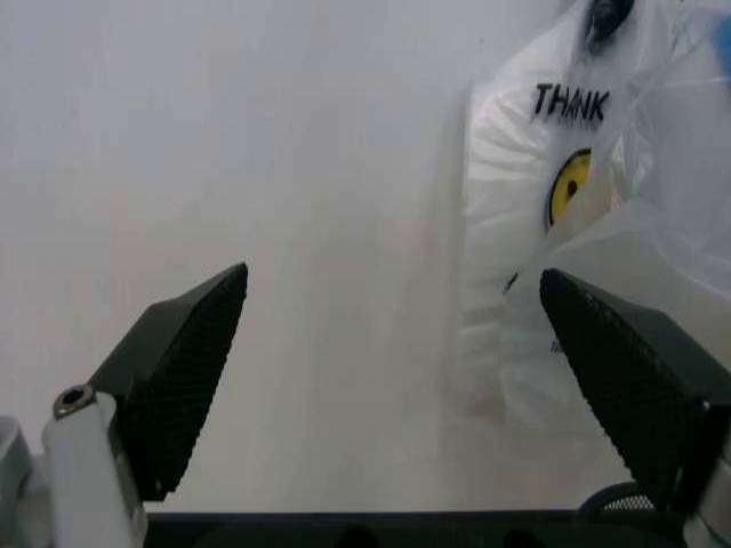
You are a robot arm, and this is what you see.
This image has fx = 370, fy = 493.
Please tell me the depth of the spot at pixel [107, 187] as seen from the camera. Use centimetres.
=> Its depth is about 45.0 cm.
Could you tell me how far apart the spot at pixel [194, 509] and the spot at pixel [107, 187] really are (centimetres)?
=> About 36.7 cm apart.
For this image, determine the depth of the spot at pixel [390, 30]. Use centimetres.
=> 42.1 cm.
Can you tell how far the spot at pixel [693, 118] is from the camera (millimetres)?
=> 400 mm or so.
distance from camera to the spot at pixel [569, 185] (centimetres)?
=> Estimated at 43.9 cm.
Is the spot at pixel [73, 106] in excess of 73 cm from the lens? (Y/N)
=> N
